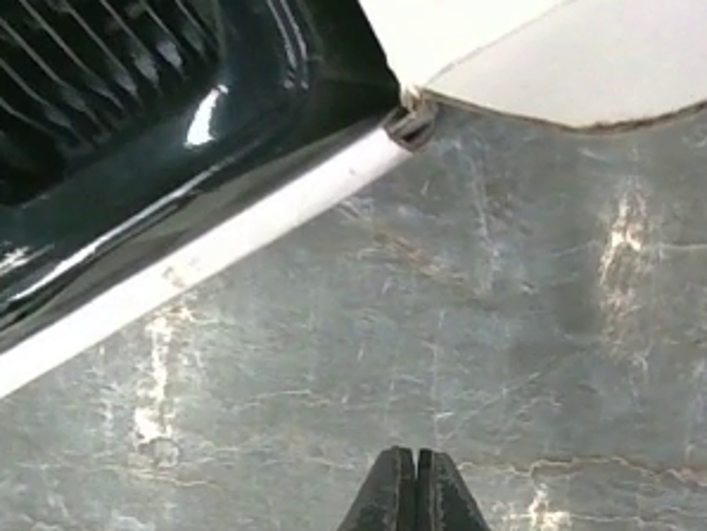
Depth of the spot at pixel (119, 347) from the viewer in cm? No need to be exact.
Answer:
21 cm
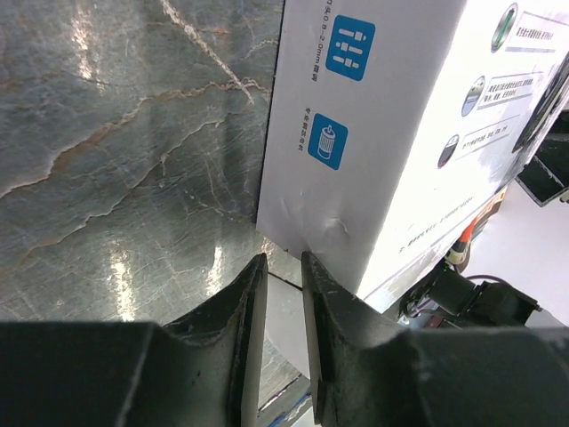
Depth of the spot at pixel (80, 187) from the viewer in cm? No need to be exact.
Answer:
10 cm
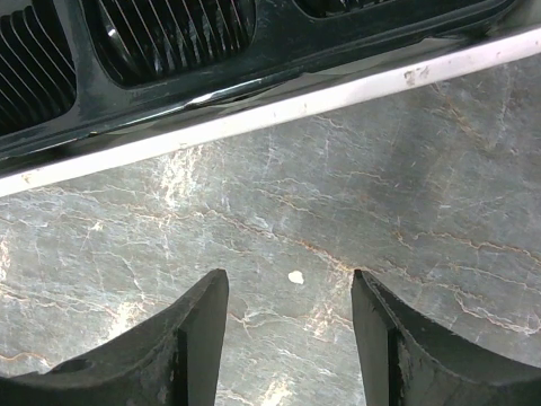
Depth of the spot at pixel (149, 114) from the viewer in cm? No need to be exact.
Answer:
14 cm
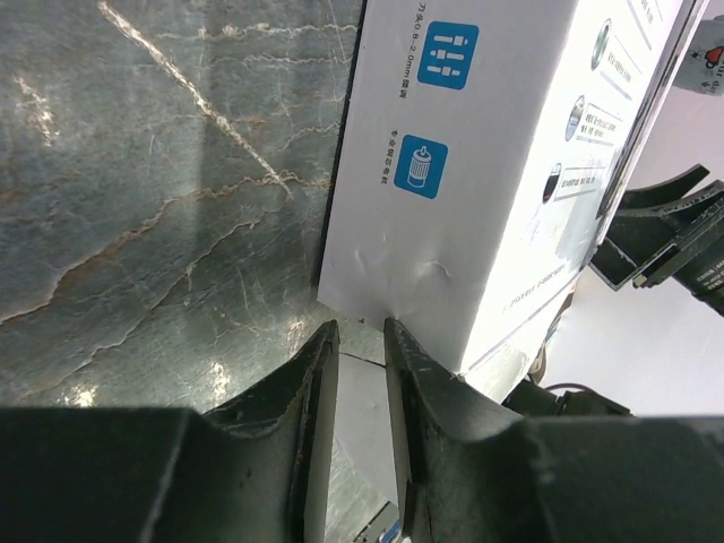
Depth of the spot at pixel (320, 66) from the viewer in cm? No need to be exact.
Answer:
13 cm
